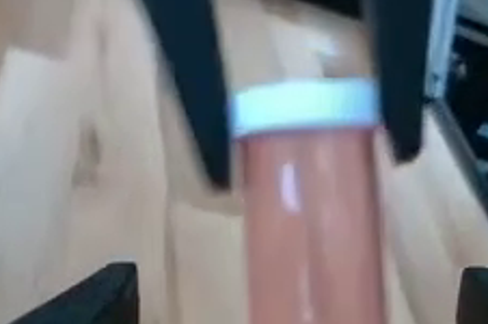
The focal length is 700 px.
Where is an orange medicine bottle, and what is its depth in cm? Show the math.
Location: (303, 119)
Edges: (249, 288), (381, 281)
Span in pixels = sqrt((381 - 249)^2 + (288 - 281)^2) = 132 px
Physical span ≈ 2.2 cm
Depth = focal length * physical span / span in pixels = 700 * 2.2 / 132 = 11.7 cm
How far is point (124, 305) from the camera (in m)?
0.093
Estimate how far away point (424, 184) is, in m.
0.461
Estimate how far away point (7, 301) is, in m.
0.269
